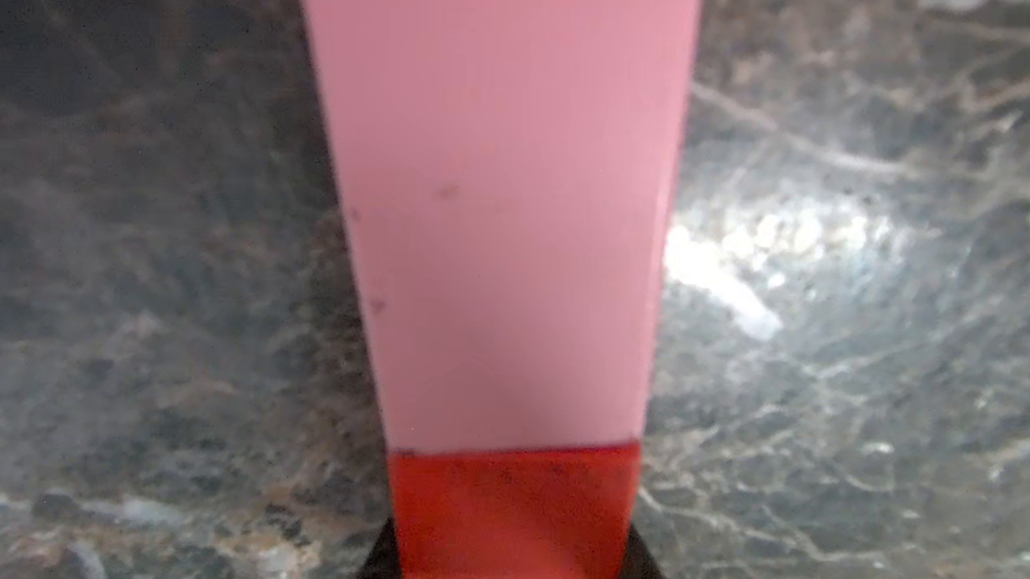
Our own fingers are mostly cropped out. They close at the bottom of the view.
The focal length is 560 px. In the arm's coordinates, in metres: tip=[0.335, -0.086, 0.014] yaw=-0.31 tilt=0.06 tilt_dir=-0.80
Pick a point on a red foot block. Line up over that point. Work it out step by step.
Red foot block: pixel (513, 523)
Where the gripper would land: (508, 542)
Offset right in the image ≈ 0.000 m
Offset up in the image ≈ 0.026 m
Image right, in the arm's axes = (cos(yaw), sin(yaw)) = (cos(-0.31), sin(-0.31)) = (0.952, -0.305)
Image up, in the arm's axes = (-sin(yaw), cos(yaw)) = (0.305, 0.952)
Move = offset right * image right + offset up * image up = 0.000 * (0.952, -0.305) + 0.026 * (0.305, 0.952) = (0.008, 0.025) m
Target = tip + move = (0.335, -0.086) + (0.008, 0.025) = (0.343, -0.061) m
Distance to move = sqrt(0.008^2 + 0.025^2) = 0.026 m
Lined up already (within 0.02 m)? 0.026 >= 0.02, so no
